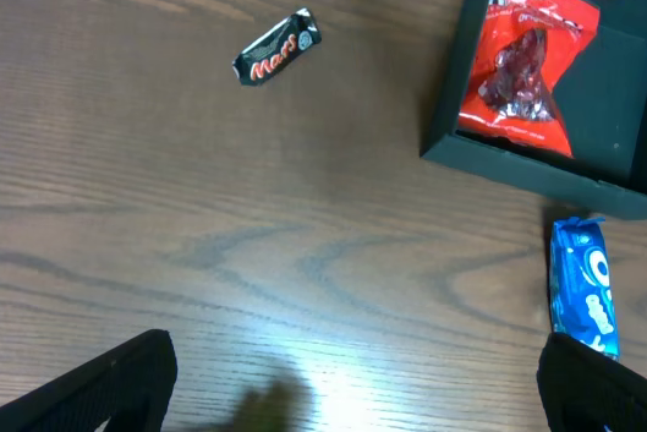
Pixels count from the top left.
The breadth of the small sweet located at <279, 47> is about 1.2 inches.
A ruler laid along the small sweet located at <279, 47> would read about 3.2 inches.
